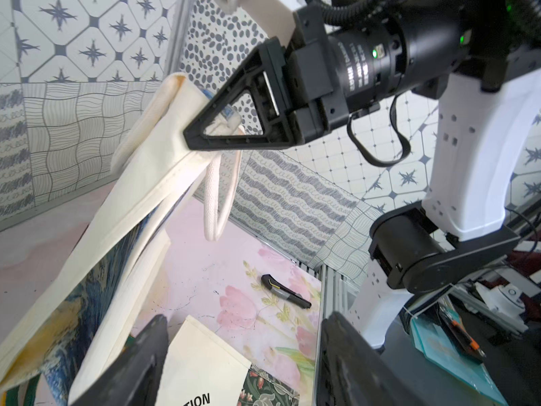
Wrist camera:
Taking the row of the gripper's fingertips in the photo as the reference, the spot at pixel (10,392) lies below it.
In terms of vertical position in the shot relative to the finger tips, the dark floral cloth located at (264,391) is further down.
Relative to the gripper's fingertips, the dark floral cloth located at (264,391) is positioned 3.0 cm right, 38.8 cm down and 15.6 cm forward.
